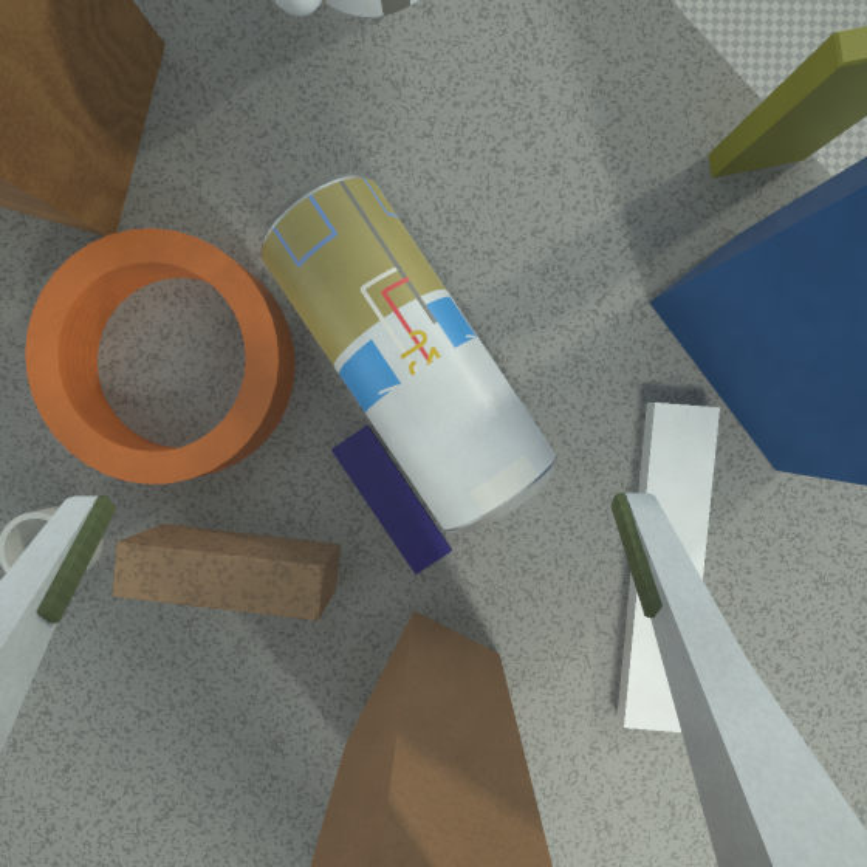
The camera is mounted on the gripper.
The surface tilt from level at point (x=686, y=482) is 0 deg.
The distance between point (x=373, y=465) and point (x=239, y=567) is 68 mm.
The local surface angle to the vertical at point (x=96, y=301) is 0 deg.
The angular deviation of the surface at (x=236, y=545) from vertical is 0 deg.
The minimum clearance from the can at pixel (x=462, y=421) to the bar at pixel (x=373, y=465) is 12 mm.
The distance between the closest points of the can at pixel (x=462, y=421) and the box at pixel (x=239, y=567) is 45 mm.
